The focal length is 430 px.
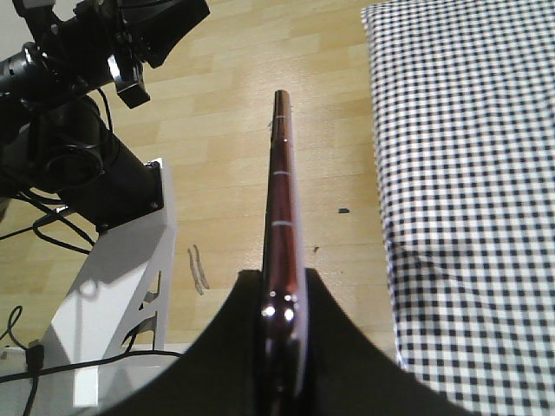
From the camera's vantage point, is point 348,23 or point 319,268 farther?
point 348,23

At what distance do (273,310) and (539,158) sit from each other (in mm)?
774

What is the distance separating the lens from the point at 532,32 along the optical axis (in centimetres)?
87.6

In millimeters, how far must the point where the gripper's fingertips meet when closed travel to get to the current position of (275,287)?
33

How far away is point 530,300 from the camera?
0.640m

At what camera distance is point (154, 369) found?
0.459 metres

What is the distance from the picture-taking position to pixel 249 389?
0.065 metres

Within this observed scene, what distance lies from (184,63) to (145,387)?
2086 millimetres

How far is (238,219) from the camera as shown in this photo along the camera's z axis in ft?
4.887

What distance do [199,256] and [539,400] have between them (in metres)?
1.101

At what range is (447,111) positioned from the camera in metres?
0.826

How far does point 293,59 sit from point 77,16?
154.9 cm

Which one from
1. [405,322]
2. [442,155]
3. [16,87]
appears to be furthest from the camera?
[442,155]

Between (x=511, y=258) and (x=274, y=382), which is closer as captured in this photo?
(x=274, y=382)

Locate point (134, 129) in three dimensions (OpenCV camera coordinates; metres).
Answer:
(-0.626, -0.286, 1.867)

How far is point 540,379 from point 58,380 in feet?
1.863

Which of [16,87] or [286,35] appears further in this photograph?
[286,35]

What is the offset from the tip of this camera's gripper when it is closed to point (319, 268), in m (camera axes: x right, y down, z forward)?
(0.106, 0.163, 1.025)

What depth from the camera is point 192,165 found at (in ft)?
5.490

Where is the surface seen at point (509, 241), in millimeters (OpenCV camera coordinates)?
(356, 71, 676)

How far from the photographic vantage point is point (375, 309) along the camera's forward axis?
3.477 ft

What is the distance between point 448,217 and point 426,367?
0.719ft

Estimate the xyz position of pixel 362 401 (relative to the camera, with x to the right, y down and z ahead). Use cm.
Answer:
(1.2, 2.9, 6.2)

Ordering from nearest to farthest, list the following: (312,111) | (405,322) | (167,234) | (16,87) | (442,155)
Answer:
(16,87), (167,234), (405,322), (442,155), (312,111)

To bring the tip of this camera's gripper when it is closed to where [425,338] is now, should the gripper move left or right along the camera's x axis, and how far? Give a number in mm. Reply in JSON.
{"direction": "right", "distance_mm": 207}

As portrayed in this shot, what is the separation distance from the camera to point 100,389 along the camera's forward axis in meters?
0.456

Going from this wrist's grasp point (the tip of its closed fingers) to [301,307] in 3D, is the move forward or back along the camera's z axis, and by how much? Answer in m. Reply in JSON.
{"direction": "back", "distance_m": 0.031}
